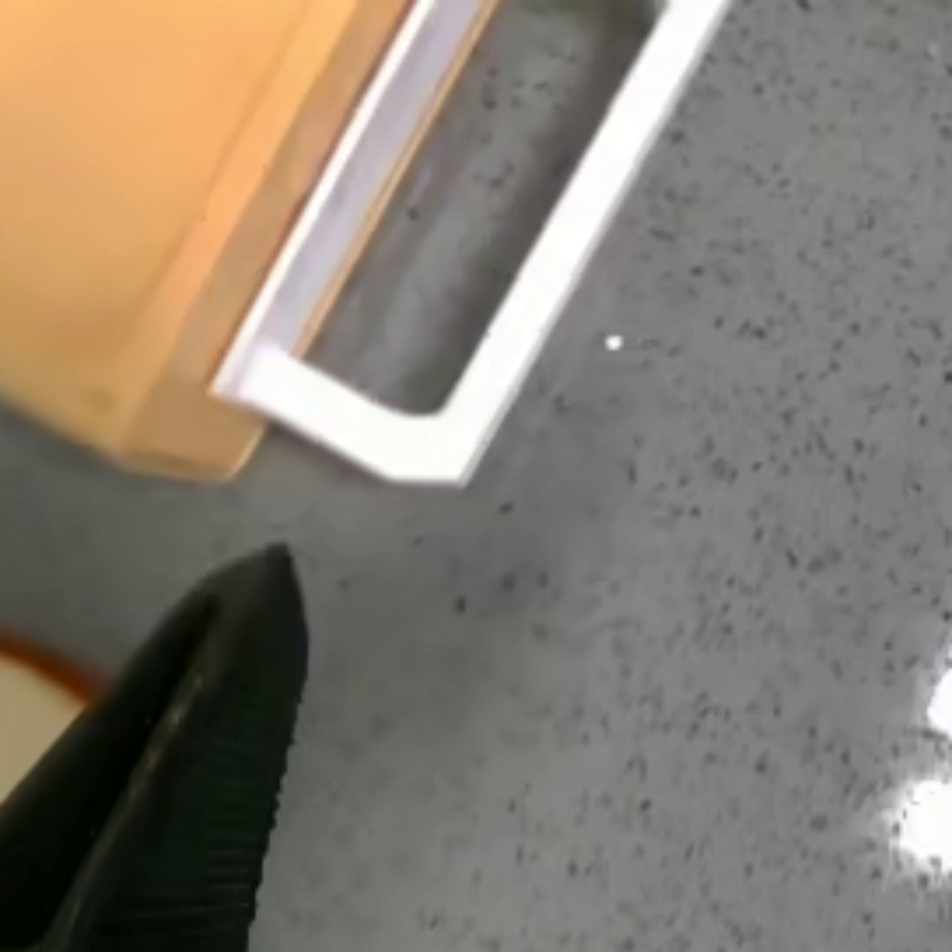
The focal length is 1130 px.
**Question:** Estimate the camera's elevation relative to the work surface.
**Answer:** It's 303 millimetres up.

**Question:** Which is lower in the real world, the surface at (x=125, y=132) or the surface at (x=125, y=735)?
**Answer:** The surface at (x=125, y=132) is lower.

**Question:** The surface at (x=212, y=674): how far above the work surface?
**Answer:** It's 208 millimetres up.

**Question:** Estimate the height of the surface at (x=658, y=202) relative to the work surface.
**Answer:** It's 0 millimetres up.

